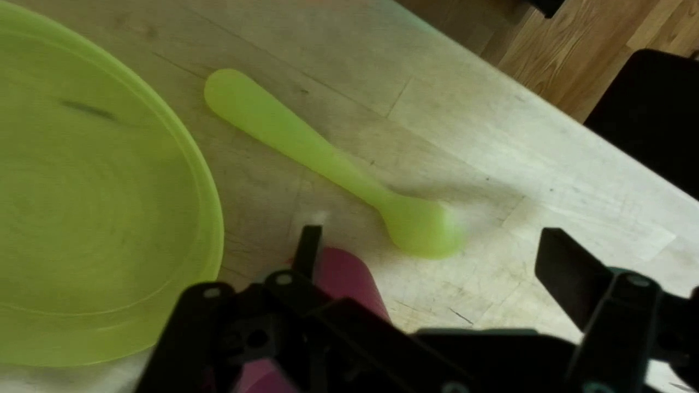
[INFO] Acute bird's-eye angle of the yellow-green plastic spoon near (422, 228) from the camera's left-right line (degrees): 42°
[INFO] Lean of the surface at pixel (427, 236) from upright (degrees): 83°
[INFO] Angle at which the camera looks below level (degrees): 62°
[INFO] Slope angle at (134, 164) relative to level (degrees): 2°
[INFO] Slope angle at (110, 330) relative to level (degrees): 59°
